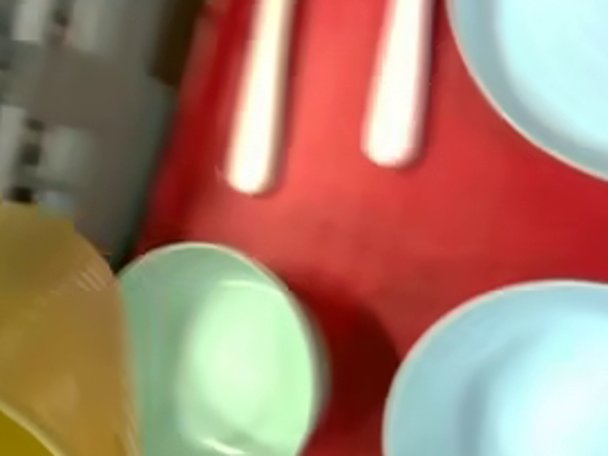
Farther one, pixel (90, 407) or pixel (394, 432)?
Answer: Pixel (394, 432)
Please verify whether the lens is less than 10 cm from pixel (593, 119).
Answer: No
Tell me the distance from the viewpoint to pixel (318, 305).
Answer: 35.1 cm
Give an estimate of the distance between pixel (593, 119) and pixel (318, 305).
Answer: 13.4 cm
